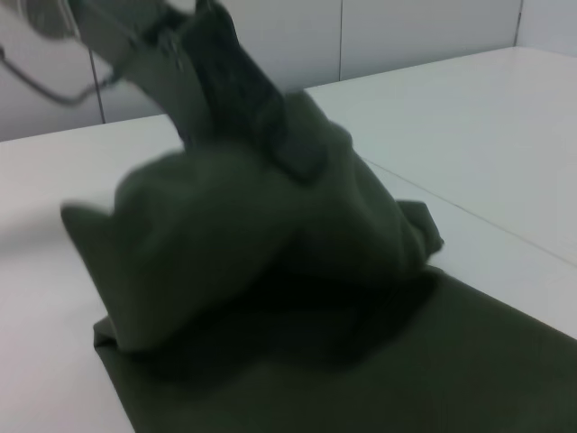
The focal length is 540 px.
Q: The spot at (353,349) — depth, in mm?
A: 331 millimeters from the camera.
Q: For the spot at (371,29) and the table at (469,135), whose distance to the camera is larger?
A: It's the spot at (371,29).
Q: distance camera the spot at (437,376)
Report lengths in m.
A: I'd say 0.313 meters.
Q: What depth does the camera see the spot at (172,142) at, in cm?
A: Depth: 67.4 centimeters.
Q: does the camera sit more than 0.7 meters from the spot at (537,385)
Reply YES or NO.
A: NO
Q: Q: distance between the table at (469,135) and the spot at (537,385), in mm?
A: Best guess: 412 millimeters.
